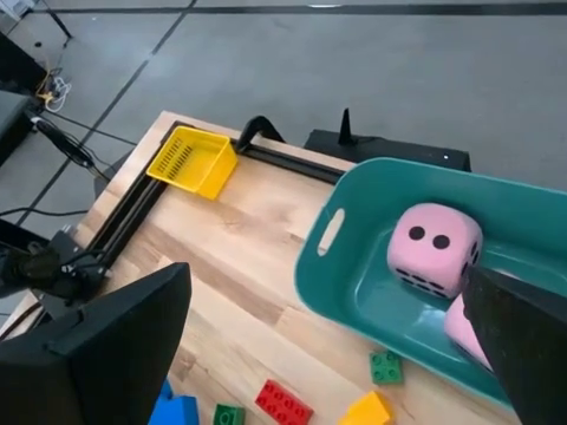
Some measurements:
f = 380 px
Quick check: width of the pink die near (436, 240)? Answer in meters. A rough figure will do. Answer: approximately 0.09 m
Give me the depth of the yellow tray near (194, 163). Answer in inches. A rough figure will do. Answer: approximately 30 in
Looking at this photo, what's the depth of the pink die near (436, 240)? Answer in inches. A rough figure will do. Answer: approximately 16 in
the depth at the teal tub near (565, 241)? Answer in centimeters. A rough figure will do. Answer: approximately 38 cm
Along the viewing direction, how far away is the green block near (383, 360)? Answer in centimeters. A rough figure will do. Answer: approximately 43 cm
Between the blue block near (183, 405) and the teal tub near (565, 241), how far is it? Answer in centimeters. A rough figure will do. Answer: approximately 48 cm
